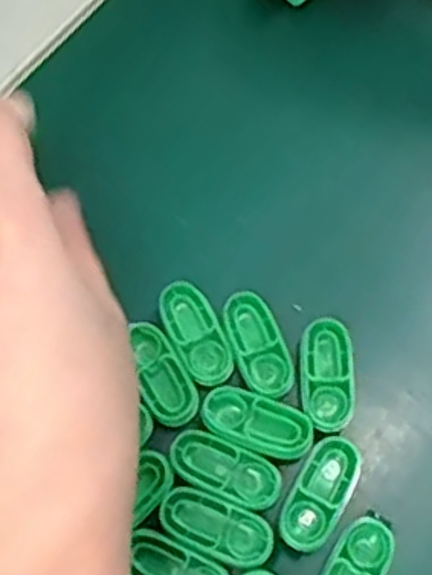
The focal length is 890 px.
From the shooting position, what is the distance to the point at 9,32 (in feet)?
1.085

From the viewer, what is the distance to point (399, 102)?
1.115ft

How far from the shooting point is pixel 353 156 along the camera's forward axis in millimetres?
349

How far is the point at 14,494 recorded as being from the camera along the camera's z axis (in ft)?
0.632

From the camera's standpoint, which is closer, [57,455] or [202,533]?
[57,455]

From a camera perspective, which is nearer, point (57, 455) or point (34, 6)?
point (57, 455)

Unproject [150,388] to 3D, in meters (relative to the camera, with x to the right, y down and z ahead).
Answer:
(-0.020, 0.031, 0.274)

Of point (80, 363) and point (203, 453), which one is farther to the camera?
point (203, 453)

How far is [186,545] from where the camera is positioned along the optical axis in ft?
0.852

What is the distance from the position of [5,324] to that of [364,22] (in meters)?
0.201

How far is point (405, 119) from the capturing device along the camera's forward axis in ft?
1.119

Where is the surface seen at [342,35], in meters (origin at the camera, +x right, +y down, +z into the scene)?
(0.049, -0.097, 0.336)

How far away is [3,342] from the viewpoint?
0.199 meters

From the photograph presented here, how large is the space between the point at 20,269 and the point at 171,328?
0.275 ft

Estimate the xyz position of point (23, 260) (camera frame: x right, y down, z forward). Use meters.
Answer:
(-0.044, -0.006, 0.206)

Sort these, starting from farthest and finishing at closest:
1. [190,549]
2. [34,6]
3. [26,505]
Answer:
[34,6], [190,549], [26,505]

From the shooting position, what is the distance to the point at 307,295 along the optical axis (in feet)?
1.168

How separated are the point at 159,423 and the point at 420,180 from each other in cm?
14.8

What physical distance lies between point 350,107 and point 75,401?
0.192 m

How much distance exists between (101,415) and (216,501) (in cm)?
7.3

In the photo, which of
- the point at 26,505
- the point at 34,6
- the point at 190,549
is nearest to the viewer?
the point at 26,505

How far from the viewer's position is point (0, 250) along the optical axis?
20.4cm

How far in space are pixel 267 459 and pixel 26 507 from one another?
9.4 centimetres
